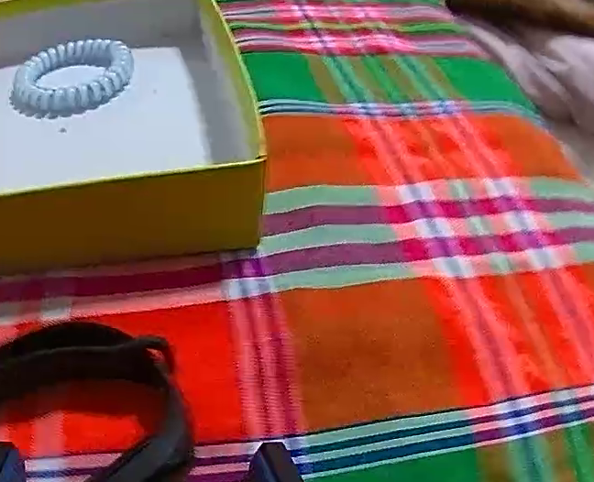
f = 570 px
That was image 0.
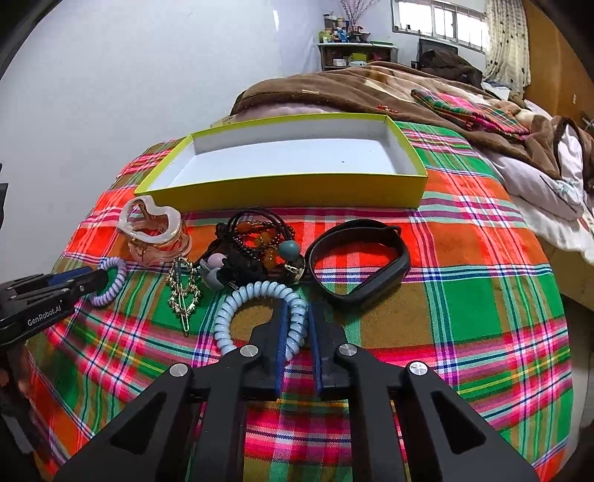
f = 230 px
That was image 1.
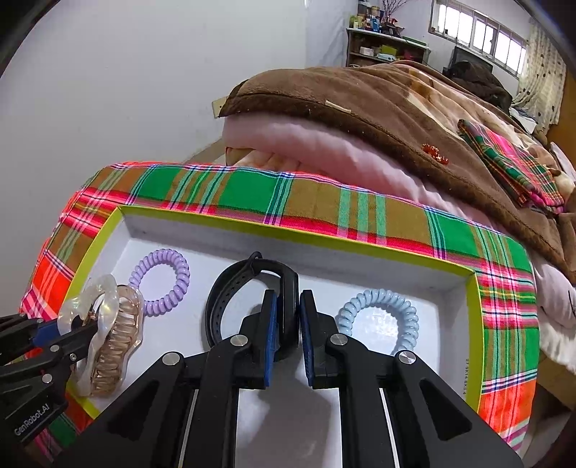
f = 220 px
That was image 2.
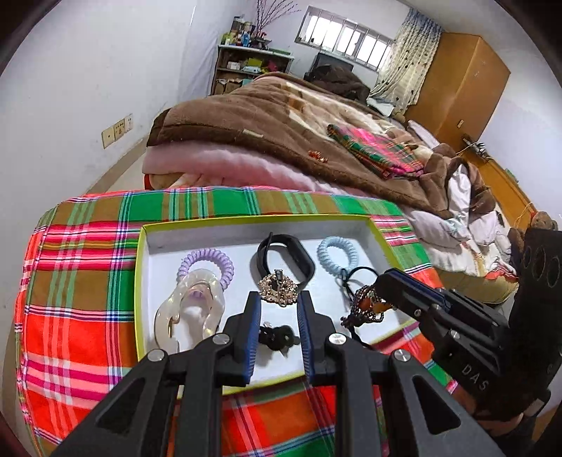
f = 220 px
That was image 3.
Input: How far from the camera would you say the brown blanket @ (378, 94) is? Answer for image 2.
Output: 32.3 centimeters
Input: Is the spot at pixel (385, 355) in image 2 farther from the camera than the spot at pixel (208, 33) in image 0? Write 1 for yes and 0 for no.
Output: 0
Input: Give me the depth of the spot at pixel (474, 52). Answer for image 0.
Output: 28.5 centimeters
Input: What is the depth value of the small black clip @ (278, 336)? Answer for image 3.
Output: 15.3 centimeters
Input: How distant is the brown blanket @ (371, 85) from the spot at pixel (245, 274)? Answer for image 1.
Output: 69.8 centimeters
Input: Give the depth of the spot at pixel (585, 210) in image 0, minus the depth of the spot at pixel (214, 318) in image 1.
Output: 7.1 centimeters
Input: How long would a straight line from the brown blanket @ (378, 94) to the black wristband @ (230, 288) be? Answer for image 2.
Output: 41.7 centimeters
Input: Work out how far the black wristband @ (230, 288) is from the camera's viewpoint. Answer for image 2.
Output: 13.3 centimeters
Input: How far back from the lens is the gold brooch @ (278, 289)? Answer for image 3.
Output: 14.3 centimeters
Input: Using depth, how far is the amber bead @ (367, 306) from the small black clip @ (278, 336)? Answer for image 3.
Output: 7.3 centimeters
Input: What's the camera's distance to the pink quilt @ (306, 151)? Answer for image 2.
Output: 29.3 centimeters
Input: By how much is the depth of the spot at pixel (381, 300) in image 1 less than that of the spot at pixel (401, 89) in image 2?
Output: 24.9 centimeters
